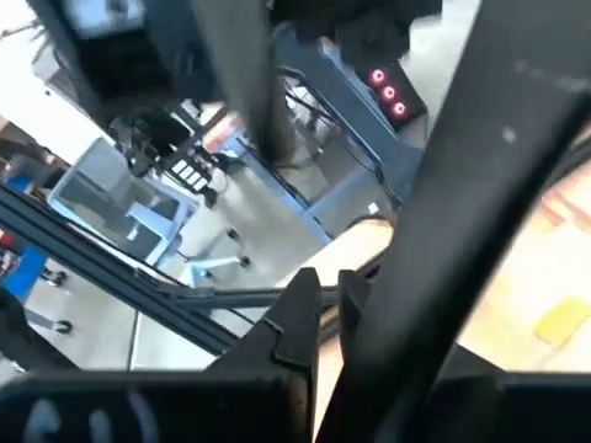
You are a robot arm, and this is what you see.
estimated depth of the spot at [356, 123] ... 0.5 metres
the spot at [404, 81]/the spot at [320, 32] closer to camera ... The spot at [320, 32]
the spot at [142, 208] vs the spot at [225, 259] farther ... The spot at [225, 259]
the spot at [216, 272] or the spot at [53, 135] farther away ... The spot at [53, 135]
